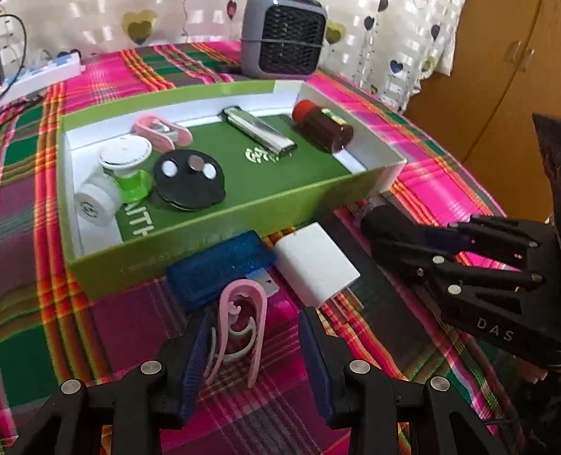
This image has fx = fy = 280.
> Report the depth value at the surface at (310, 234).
About 5.9in.
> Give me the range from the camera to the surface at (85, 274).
About 3.7in.
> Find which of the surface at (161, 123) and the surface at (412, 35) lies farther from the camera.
The surface at (412, 35).
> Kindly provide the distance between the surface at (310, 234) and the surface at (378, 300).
About 2.4in.
